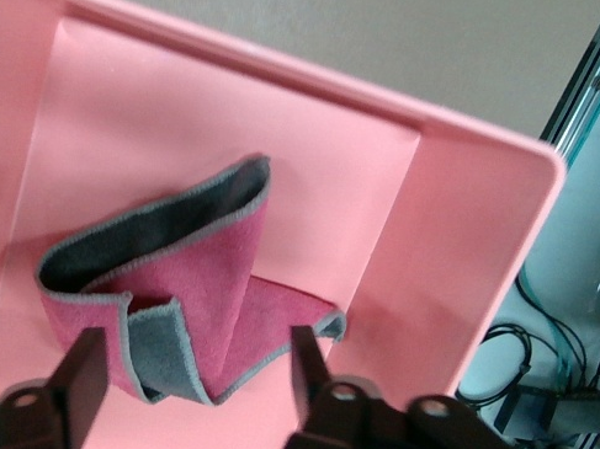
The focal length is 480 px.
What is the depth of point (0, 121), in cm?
21.7
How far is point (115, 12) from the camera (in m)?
0.178
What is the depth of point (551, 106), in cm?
29.4
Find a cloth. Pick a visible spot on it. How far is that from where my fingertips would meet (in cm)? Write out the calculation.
Where the fingertips would meet: at (199, 345), depth ≈ 16.4 cm
Cloth: at (203, 270), depth ≈ 27.2 cm
Forward = object depth - fingertip depth = 27.2 - 16.4 = 10.8 cm
Right of the fingertips ≈ -0.5 cm
Down from the fingertips ≈ -0.4 cm
Total distance = sqrt(forward^2 + right^2 + down^2) = sqrt(10.8^2 + (-0.5)^2 + (-0.4)^2) = 10.8 cm
